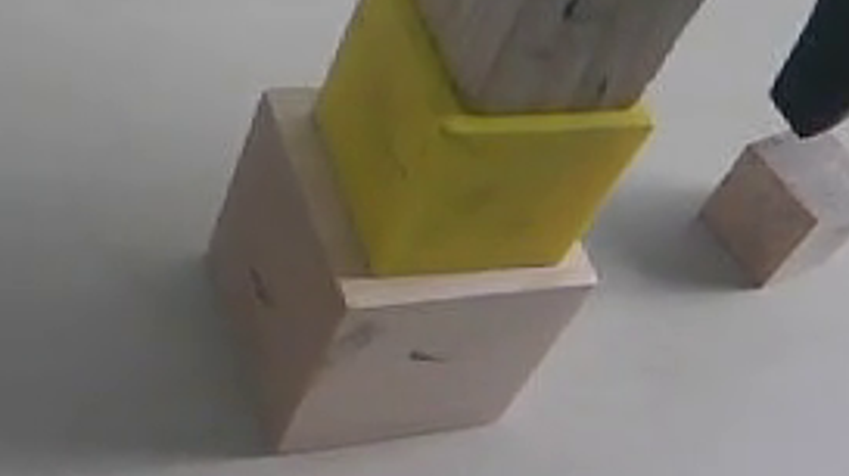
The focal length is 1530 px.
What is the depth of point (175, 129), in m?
0.531
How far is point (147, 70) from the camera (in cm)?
54.4
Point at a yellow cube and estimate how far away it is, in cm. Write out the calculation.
Pixel: (455, 191)
Opposite edges: (328, 79), (583, 235)
Size in the image = sqrt((583 - 328)^2 + (235 - 79)^2) = 299 px
Real size: about 8.2 cm
Distance = focal length * real size / size in the image = 1530 * 8.2 / 299 = 42.0 cm
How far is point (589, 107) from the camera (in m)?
0.382
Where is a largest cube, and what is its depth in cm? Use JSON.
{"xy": [359, 356], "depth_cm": 42.7}
